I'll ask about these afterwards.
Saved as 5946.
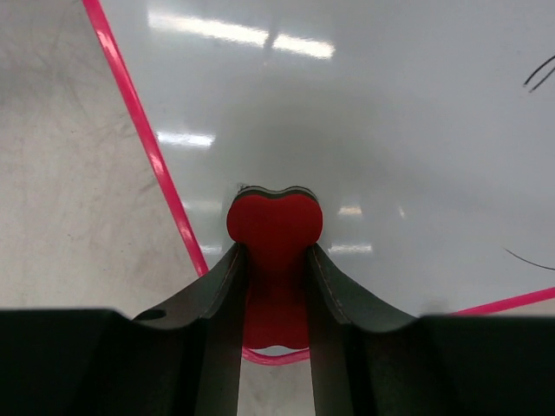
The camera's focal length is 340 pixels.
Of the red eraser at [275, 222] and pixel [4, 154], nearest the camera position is the red eraser at [275, 222].
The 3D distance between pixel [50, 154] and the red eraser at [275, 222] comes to 23 cm.
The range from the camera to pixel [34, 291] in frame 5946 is 24 cm.
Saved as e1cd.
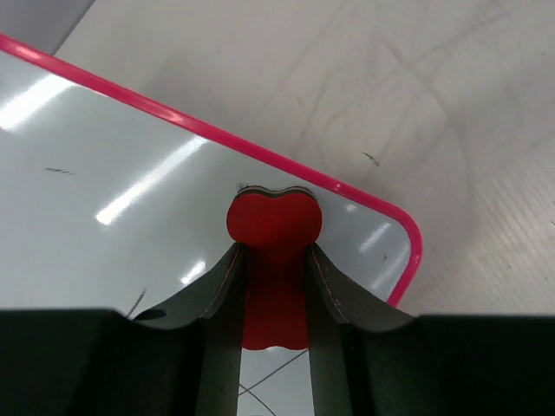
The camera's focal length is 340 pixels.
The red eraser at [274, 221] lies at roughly 14 cm from the camera.
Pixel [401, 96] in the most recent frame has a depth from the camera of 20 cm.
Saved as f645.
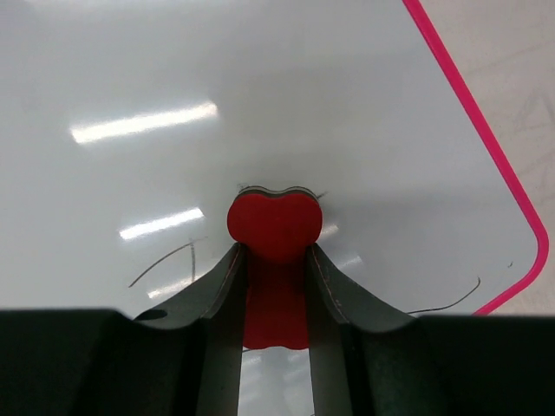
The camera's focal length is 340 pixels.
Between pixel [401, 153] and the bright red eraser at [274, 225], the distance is 10 cm.
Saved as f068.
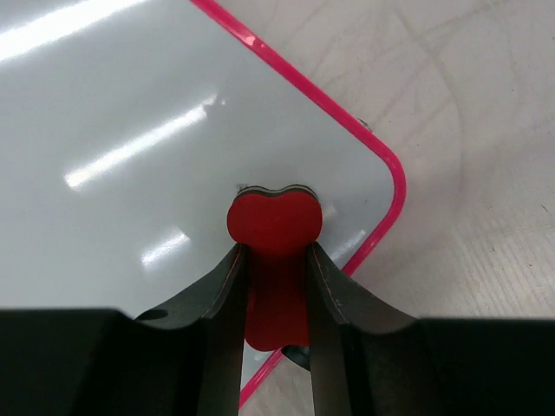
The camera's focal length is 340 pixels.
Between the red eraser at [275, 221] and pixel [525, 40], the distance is 17 cm.
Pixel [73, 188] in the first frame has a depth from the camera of 26 cm.
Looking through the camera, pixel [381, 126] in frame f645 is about 20 cm away.
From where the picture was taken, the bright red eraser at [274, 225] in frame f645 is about 14 cm away.
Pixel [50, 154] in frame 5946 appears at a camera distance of 27 cm.
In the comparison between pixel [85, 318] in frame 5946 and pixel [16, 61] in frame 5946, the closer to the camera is pixel [85, 318] in frame 5946.
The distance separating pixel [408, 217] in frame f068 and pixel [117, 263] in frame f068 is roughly 16 cm.
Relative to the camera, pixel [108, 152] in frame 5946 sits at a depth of 26 cm.
